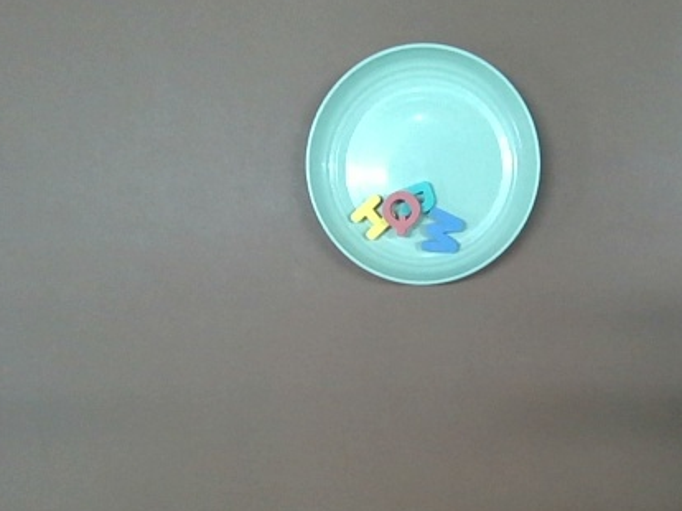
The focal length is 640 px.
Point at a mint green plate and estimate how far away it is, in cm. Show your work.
Location: (496, 88)
Endpoints: (423, 43), (423, 285)
Size in pixels = 285 - 43 = 242 px
Actual size ≈ 20.1 cm
Distance from the camera = focal length · actual size / size in pixels = 640 · 20.1 / 242 = 53.2 cm
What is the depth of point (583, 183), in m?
0.564
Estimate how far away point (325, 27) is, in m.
0.549
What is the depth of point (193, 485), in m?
0.624
